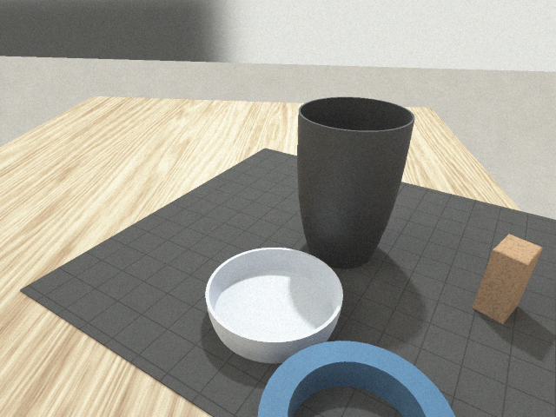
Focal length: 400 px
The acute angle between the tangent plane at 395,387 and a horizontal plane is 90 deg.
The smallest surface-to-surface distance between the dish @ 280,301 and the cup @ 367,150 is 1.7 centimeters.
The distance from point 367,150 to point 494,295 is 14.9 centimeters.
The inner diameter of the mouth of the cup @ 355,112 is 8.9 centimeters.
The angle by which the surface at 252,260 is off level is 85 deg.
